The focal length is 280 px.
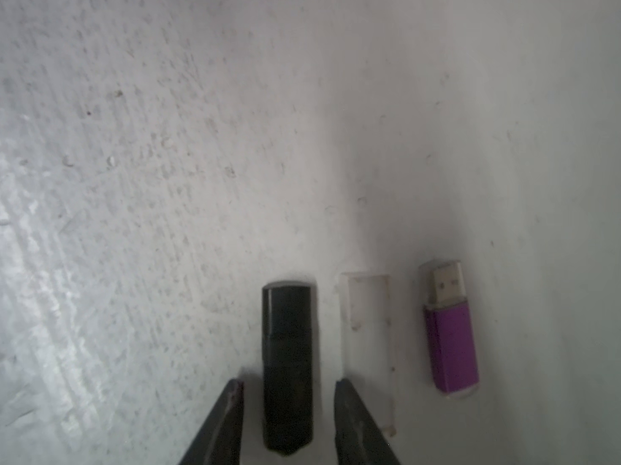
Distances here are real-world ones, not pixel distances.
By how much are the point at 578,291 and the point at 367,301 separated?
115 millimetres

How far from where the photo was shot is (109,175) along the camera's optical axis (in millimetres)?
85

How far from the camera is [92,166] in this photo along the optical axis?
8.4cm

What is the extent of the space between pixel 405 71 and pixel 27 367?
0.162m

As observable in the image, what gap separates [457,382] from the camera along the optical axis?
11.5 centimetres

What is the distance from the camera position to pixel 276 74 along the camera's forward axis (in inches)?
4.01

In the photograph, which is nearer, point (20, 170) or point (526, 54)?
point (20, 170)

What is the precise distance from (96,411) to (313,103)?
0.120 meters

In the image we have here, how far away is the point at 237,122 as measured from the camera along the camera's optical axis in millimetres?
97

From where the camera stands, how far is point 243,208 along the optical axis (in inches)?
3.85

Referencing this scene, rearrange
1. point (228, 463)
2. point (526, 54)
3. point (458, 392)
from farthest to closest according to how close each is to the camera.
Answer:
point (526, 54) > point (458, 392) > point (228, 463)

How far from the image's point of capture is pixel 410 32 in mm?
119

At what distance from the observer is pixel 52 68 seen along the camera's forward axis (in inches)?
3.17

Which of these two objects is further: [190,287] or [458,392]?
[458,392]

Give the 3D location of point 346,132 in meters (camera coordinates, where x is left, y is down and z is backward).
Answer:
(-0.013, -0.036, -0.110)

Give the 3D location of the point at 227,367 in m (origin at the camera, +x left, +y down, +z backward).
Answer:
(0.029, 0.043, -0.096)

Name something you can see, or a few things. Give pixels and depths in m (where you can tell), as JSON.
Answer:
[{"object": "black usb drive", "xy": [287, 368], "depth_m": 0.094}, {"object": "uncovered purple drive", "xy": [451, 346], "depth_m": 0.115}, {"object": "clear cover", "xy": [367, 333]}]

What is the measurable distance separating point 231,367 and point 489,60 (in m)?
0.159
